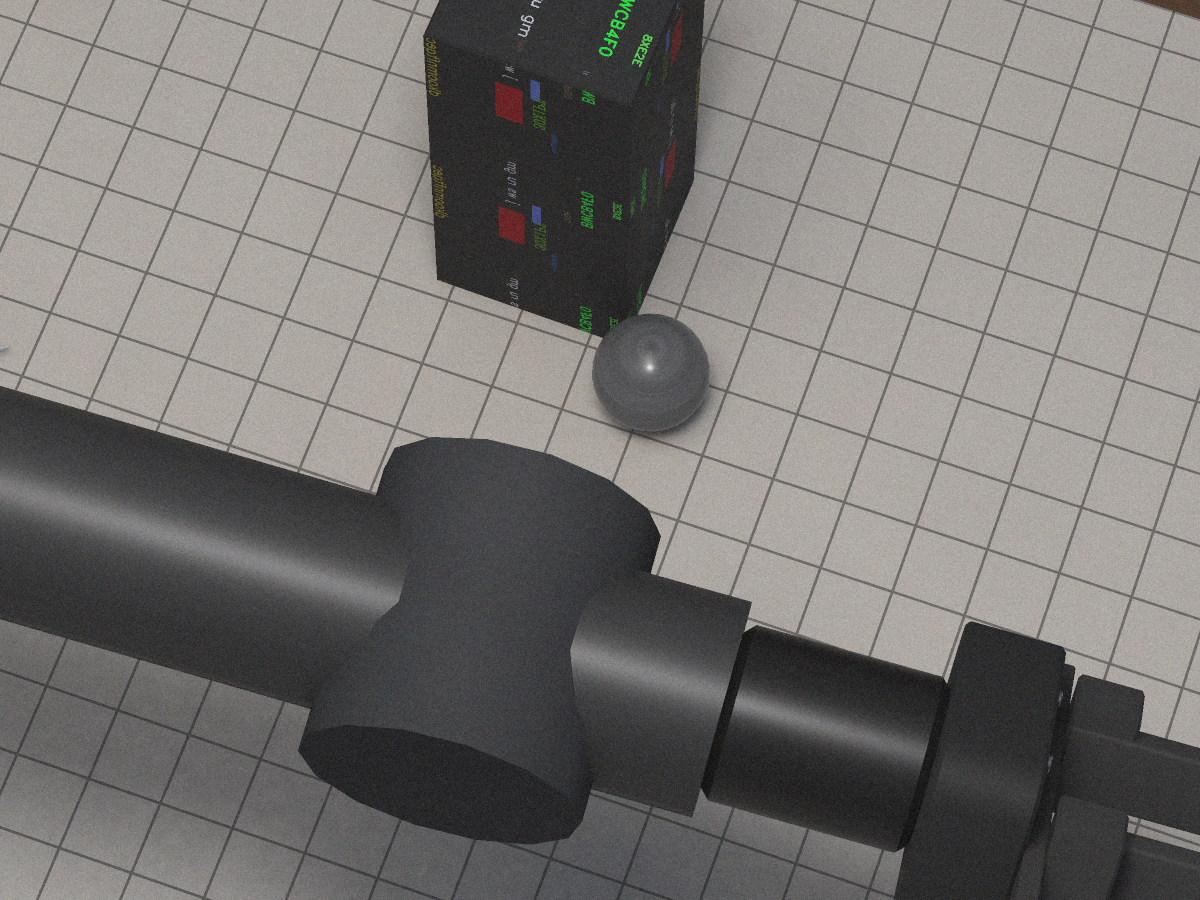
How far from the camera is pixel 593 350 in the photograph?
1546 mm

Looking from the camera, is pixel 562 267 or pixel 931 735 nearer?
pixel 931 735

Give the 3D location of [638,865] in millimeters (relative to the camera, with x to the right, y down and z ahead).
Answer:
(13, 136, 1473)

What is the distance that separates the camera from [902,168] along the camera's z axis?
1.57 metres

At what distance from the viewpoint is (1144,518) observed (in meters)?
1.52

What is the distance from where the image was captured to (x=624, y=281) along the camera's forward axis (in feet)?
4.92

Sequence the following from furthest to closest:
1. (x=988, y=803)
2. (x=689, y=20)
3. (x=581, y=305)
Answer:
(x=581, y=305), (x=689, y=20), (x=988, y=803)

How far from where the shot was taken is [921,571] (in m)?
1.51

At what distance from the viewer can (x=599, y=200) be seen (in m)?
1.45

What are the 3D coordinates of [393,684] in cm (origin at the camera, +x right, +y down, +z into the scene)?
(-5.6, 6.3, 121.9)

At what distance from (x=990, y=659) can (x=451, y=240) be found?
0.34m

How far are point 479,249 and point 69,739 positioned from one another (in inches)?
8.42

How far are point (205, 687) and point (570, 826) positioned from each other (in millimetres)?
278

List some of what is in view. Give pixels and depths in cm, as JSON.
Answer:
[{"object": "ball", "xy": [650, 372], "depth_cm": 150.1}]

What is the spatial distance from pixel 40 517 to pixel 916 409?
0.41 meters

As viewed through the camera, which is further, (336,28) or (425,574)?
(336,28)

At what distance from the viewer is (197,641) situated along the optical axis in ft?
4.05

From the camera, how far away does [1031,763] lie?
1.21 metres
